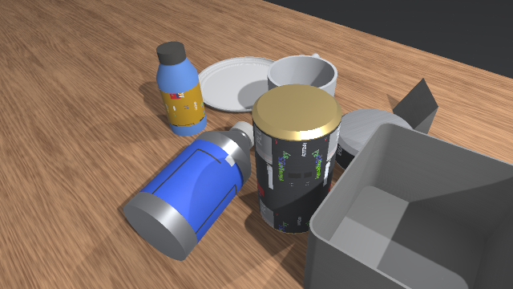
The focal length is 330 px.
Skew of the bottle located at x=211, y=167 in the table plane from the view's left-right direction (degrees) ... 59
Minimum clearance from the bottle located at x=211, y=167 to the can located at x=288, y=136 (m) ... 0.01
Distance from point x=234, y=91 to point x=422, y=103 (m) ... 0.24
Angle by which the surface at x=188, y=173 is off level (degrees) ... 12
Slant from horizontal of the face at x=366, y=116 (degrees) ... 0
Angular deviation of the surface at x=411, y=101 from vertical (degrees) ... 27
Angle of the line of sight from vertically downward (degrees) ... 47
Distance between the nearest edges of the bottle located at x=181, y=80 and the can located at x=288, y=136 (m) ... 0.13
